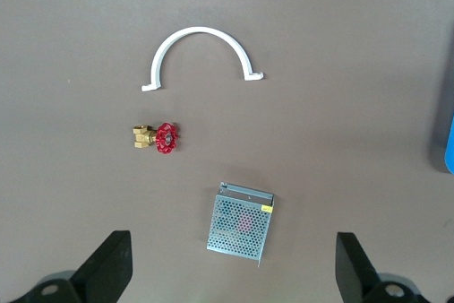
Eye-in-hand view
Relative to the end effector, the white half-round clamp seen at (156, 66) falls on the left.
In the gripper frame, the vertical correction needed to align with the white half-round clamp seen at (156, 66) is 11.3 cm up.
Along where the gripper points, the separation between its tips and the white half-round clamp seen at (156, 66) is 40.6 cm.
